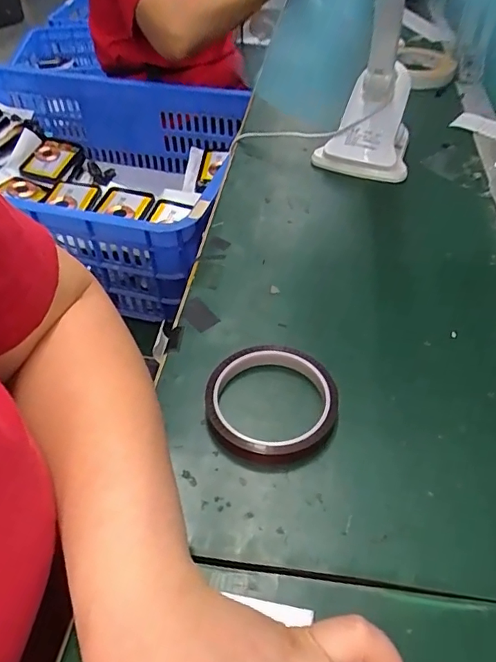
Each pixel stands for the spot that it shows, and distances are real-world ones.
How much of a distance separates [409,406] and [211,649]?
220 millimetres

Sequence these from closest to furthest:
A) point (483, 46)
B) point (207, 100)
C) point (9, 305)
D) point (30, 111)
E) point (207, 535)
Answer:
1. point (9, 305)
2. point (207, 535)
3. point (483, 46)
4. point (207, 100)
5. point (30, 111)

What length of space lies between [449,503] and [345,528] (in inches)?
2.71

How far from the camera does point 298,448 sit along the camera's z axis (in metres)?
0.325

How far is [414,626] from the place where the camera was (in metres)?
0.261

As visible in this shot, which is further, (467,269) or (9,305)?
(467,269)

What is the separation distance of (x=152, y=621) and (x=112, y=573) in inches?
1.01

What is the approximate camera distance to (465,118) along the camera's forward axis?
0.666 metres

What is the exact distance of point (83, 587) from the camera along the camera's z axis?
209 mm

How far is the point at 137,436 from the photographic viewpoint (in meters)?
0.275

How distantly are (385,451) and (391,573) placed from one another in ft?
0.252

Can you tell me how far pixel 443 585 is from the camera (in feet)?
0.899

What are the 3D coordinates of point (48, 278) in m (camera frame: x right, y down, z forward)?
(-0.115, -0.030, 0.285)

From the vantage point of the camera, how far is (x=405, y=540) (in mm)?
293

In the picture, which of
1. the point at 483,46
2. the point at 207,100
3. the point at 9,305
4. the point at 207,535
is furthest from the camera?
the point at 207,100

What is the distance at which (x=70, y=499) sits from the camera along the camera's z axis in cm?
23.4

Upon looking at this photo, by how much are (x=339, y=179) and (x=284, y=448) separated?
14.63 inches

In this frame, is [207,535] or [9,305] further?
[207,535]

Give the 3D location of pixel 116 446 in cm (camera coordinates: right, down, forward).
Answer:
(-6.9, 6.1, 26.0)

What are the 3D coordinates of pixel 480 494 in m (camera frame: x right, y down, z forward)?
(0.147, 0.103, 0.312)

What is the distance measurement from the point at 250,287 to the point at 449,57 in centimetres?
55.4

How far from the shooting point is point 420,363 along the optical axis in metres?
0.382

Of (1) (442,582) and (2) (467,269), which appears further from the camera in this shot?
(2) (467,269)
